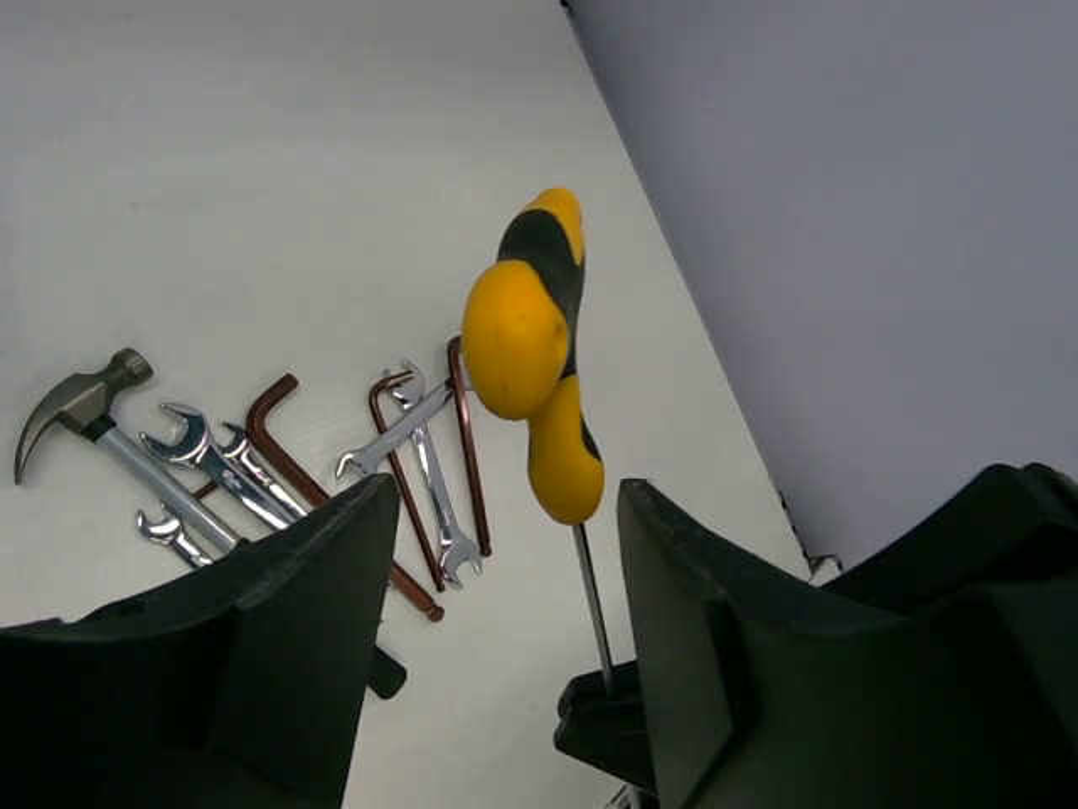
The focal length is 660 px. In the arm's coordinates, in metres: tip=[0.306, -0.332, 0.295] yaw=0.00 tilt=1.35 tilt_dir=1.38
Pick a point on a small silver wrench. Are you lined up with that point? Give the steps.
Small silver wrench: at (458, 548)
Spot straight below the gripper: (207, 601)
Gap right in the picture ≈ 0.148 m
Gap up in the picture ≈ 0.045 m
Picture right, in the arm's axes = (cos(yaw), sin(yaw)) = (cos(0.00), sin(0.00)) = (1.000, 0.000)
Picture up, in the arm's axes = (-sin(yaw), cos(yaw)) = (0.000, 1.000)
Move = gap right × picture right + gap up × picture up = 0.148 × (1.000, 0.000) + 0.045 × (0.000, 1.000) = (0.148, 0.045) m
Target = tip + move = (0.306, -0.332) + (0.148, 0.045) = (0.454, -0.287) m
Length of the move = √(0.148² + 0.045²) = 0.155 m
Lined up (within 0.02 m)? 0.155 ≥ 0.02, so no
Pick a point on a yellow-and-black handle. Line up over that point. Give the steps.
Yellow-and-black handle: at (517, 332)
Spot straight below the gripper: (207, 601)
Gap right in the picture ≈ -0.039 m (measured in the arm's xy plane; from this camera angle, the point appears right of the landing spot)
Gap up in the picture ≈ 0.002 m
Picture right, in the arm's axes = (cos(yaw), sin(yaw)) = (cos(0.00), sin(0.00)) = (1.000, 0.000)
Picture up, in the arm's axes = (-sin(yaw), cos(yaw)) = (0.000, 1.000)
Move = gap right × picture right + gap up × picture up = -0.039 × (1.000, 0.000) + 0.002 × (0.000, 1.000) = (-0.039, 0.002) m
Target = tip + move = (0.306, -0.332) + (-0.039, 0.002) = (0.267, -0.330) m
Length of the move = √((-0.039)² + 0.002²) = 0.039 m
Lined up to begin with (within 0.02 m)? 0.039 ≥ 0.02, so no
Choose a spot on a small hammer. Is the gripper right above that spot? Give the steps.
Small hammer: at (80, 403)
Spot straight below the gripper: (207, 601)
Gap right in the picture ≈ -0.079 m
Gap up in the picture ≈ 0.085 m
Picture right, in the arm's axes = (cos(yaw), sin(yaw)) = (cos(0.00), sin(0.00)) = (1.000, 0.000)
Picture up, in the arm's axes = (-sin(yaw), cos(yaw)) = (0.000, 1.000)
Move = gap right × picture right + gap up × picture up = -0.079 × (1.000, 0.000) + 0.085 × (0.000, 1.000) = (-0.079, 0.085) m
Target = tip + move = (0.306, -0.332) + (-0.079, 0.085) = (0.227, -0.247) m
Length of the move = √((-0.079)² + 0.085²) = 0.116 m
Lined up (within 0.02 m)? 0.116 ≥ 0.02, so no
